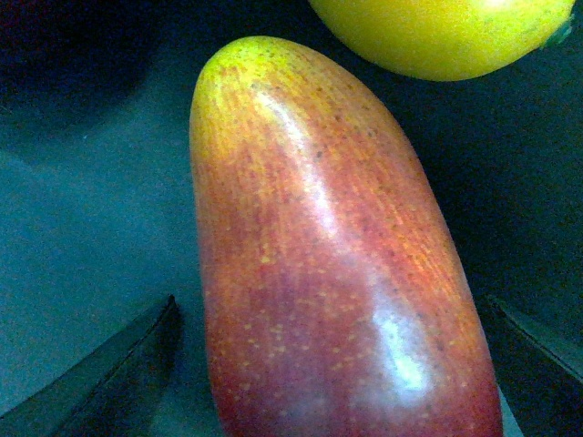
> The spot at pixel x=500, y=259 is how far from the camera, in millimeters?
The depth is 121 mm.
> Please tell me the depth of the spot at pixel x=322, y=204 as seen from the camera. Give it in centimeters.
Its depth is about 6.3 cm.
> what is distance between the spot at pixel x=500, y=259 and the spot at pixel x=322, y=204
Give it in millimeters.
I'd say 88 mm.
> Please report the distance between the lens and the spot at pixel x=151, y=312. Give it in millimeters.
Its depth is about 90 mm.
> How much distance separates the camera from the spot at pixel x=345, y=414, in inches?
Roughly 2.3 in.
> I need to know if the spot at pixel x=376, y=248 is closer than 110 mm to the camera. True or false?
true
